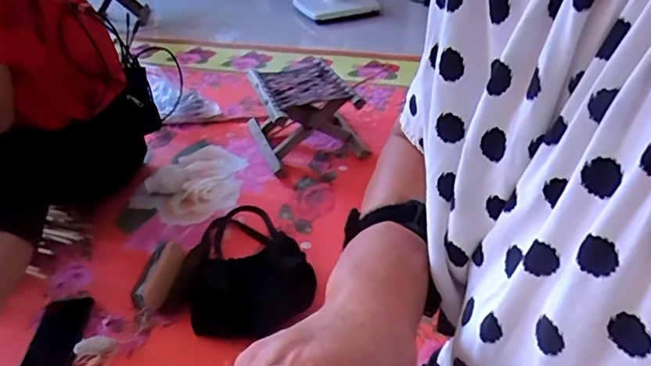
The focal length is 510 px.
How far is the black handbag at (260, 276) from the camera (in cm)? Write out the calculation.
Opposite edges: (253, 206), (253, 339)
True size ≈ 25.2 cm
Apparent size = 339 - 206 = 133 px
Distance from the camera = focal length * true size / apparent size = 510 * 25.2 / 133 = 96.6 cm
